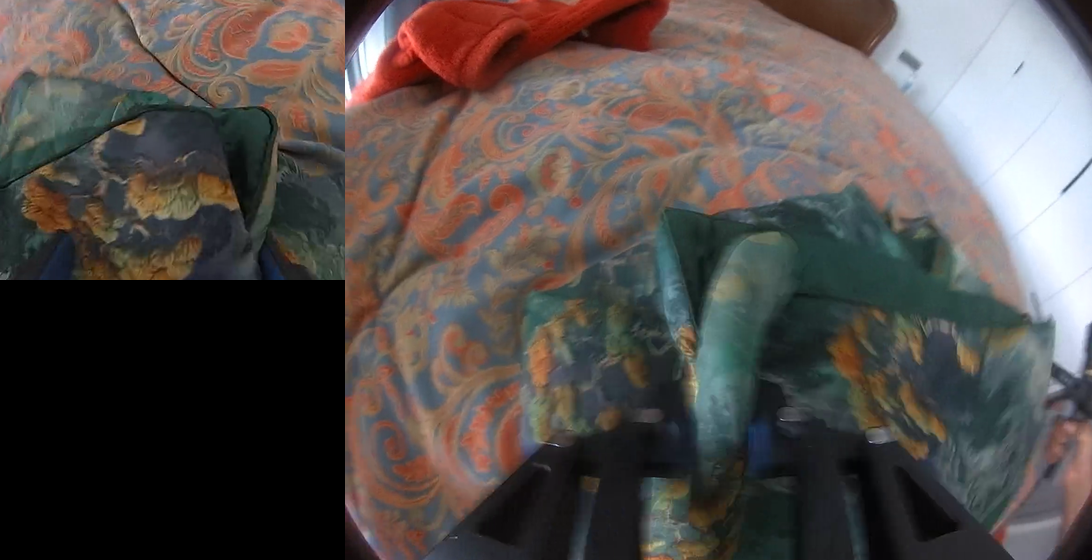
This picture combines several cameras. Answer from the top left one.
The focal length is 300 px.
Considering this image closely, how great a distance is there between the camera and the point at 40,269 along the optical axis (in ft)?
0.269

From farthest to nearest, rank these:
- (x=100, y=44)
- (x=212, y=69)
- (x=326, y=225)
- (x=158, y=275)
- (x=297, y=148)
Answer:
(x=100, y=44) → (x=212, y=69) → (x=297, y=148) → (x=326, y=225) → (x=158, y=275)

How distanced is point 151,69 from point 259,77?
0.090 m

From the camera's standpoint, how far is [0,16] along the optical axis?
17.21 inches

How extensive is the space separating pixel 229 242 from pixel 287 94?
142mm

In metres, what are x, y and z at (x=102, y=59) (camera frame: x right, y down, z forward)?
(-0.068, -0.080, 0.284)

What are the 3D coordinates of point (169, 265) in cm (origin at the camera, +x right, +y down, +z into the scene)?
(-0.1, 4.5, 10.2)

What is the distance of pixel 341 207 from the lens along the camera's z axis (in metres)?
0.150

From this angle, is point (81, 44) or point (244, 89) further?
point (81, 44)

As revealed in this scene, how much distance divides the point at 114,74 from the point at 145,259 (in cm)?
19.0

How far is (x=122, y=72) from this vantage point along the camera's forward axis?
0.853ft

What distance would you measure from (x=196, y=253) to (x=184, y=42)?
0.208 m

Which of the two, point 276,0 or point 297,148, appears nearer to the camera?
point 297,148

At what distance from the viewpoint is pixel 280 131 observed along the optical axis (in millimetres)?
199

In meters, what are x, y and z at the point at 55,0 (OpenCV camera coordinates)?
(-0.168, -0.206, 0.385)

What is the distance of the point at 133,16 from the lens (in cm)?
31.3

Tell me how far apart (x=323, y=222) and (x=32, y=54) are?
352 mm

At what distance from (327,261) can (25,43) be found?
40.5 cm

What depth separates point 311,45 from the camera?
0.223m

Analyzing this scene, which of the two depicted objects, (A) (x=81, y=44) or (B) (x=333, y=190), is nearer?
(B) (x=333, y=190)

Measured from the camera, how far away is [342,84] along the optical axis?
196 millimetres

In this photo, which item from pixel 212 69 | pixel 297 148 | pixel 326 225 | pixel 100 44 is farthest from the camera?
pixel 100 44

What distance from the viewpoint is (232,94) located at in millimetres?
221
